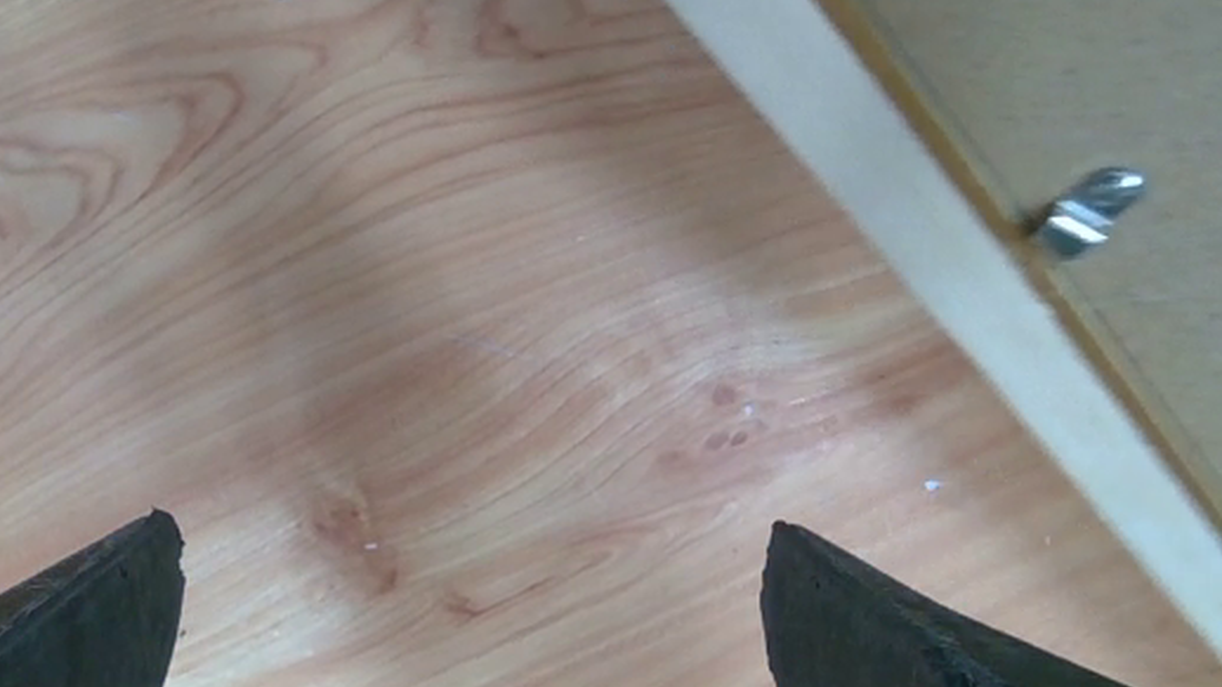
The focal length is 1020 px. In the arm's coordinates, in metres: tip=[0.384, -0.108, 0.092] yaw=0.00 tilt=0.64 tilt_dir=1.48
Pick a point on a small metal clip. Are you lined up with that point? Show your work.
Small metal clip: at (1091, 206)
Going straight down, the gripper lands at: (441, 408)
Offset right in the picture ~ 0.146 m
Offset up in the picture ~ 0.047 m
Picture right, in the arm's axes = (cos(yaw), sin(yaw)) = (cos(0.00), sin(0.00)) = (1.000, 0.000)
Picture up, in the arm's axes = (-sin(yaw), cos(yaw)) = (0.000, 1.000)
Move = offset right * picture right + offset up * picture up = 0.146 * (1.000, 0.000) + 0.047 * (0.000, 1.000) = (0.146, 0.047) m
Target = tip + move = (0.384, -0.108) + (0.146, 0.047) = (0.530, -0.061) m
Length of the move = sqrt(0.146**2 + 0.047**2) = 0.153 m
Lined up (within 0.02 m)? 0.153 >= 0.02, so no
